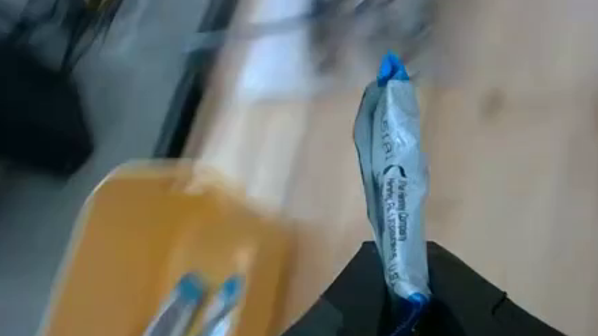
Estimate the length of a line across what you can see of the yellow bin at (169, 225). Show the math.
Physical size ≈ 15.6 cm
Opposite edges: (66, 265), (288, 250)
Size in pixels = √((288 - 66)² + (265 - 250)²) = 223 px
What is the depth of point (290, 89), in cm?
36.8
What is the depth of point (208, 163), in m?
0.386
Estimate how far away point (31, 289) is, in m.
1.923
